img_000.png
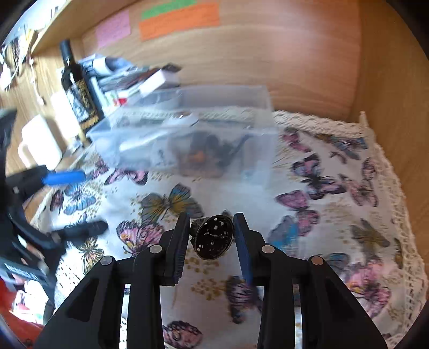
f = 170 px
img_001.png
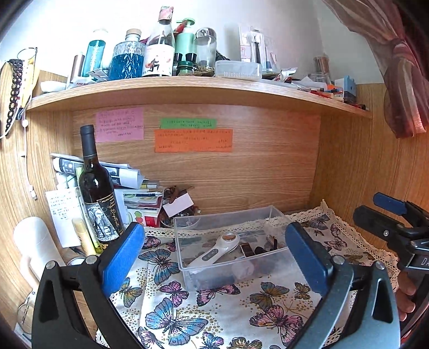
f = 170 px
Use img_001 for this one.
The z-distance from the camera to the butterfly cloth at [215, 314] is eight inches.
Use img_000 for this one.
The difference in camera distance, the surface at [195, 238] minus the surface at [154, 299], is two inches.
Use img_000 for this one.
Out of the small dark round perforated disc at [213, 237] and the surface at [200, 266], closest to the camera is the small dark round perforated disc at [213, 237].
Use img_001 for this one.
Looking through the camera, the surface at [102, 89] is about seven inches away.
